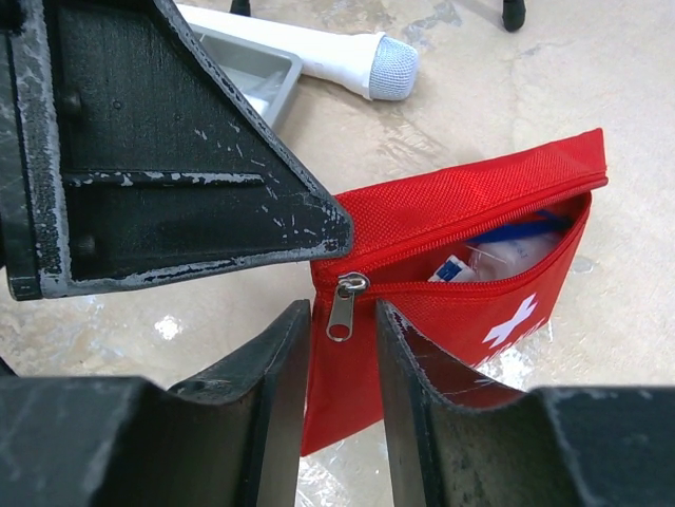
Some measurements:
Q1. Tell me the distance from the camera to the surface at (x=230, y=157).
A1. 106 mm

Q2. What's the camera's distance to the surface at (x=192, y=19)?
A2. 340 mm

Q3. What's the camera's distance to the surface at (x=595, y=372)?
A3. 282 mm

Q4. Estimate the camera's range to the surface at (x=360, y=318).
A4. 150 mm

Q5. Work out how far the surface at (x=49, y=353) is from the camera's viewpoint.
A5. 303 mm

Q6. From the camera's point of view, is the surface at (x=365, y=463) more than 160 mm away?
A6. yes

Q7. How far off is the surface at (x=613, y=85) from whoever took this picture?
A7. 340 mm

Q8. Say how far the surface at (x=360, y=318) is from the surface at (x=613, y=85).
A8. 333 mm

